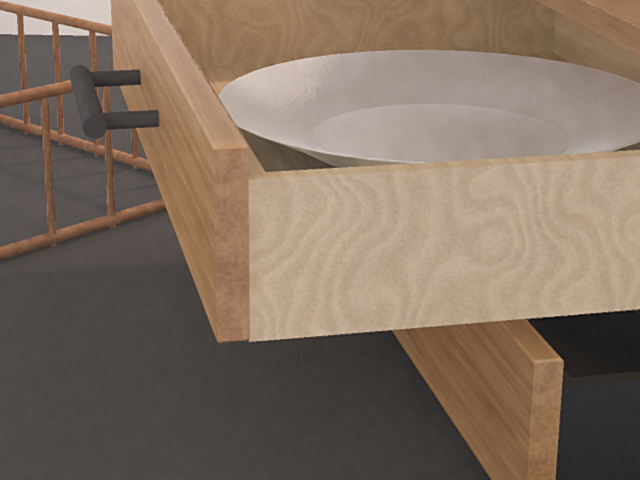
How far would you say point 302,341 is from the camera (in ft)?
2.613

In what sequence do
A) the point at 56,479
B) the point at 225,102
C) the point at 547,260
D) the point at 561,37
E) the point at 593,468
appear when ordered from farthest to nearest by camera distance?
the point at 561,37, the point at 225,102, the point at 56,479, the point at 593,468, the point at 547,260

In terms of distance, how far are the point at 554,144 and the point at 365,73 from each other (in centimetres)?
14.1

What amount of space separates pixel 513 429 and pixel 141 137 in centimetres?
27.9

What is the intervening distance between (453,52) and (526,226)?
13.35 inches

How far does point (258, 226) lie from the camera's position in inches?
20.34

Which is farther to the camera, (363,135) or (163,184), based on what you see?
(363,135)

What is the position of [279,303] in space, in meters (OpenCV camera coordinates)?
(-0.015, 0.023, 0.529)

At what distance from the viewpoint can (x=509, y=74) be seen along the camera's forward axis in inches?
33.10

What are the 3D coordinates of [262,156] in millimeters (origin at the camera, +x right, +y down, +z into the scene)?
(-29, -43, 741)

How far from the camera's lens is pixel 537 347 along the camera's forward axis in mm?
570

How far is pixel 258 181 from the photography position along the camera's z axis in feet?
1.677

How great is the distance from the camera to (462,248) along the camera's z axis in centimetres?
53.7

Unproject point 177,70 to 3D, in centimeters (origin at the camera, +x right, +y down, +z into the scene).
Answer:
(-5.9, -7.1, 60.6)

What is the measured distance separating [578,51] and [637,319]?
0.253m

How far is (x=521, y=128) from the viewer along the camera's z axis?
30.67 inches

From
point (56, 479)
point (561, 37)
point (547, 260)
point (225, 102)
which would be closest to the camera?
point (547, 260)

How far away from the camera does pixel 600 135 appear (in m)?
0.748

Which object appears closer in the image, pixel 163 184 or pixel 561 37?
pixel 163 184

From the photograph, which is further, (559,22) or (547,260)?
(559,22)

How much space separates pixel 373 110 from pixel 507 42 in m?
0.187

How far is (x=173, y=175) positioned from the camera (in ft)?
2.062

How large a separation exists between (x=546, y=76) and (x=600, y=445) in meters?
0.307
